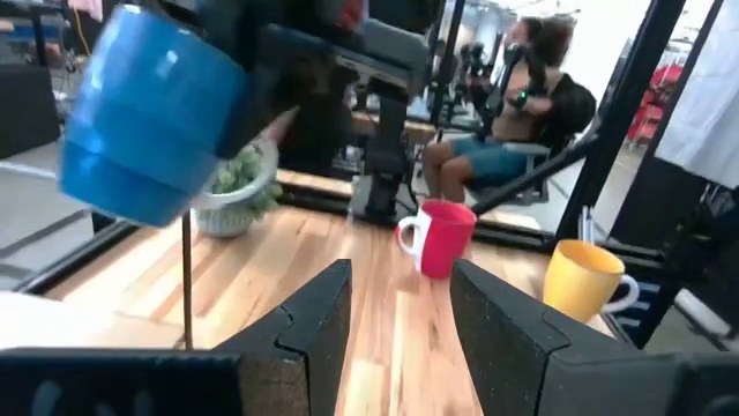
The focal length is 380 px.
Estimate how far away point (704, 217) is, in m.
0.70
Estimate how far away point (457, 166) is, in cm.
211.5
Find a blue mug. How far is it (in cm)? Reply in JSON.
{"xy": [163, 93], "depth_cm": 18.7}
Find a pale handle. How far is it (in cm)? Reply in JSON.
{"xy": [625, 302], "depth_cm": 52.8}
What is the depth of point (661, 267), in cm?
72.2
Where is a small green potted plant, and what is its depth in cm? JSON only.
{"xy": [224, 223], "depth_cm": 56.4}
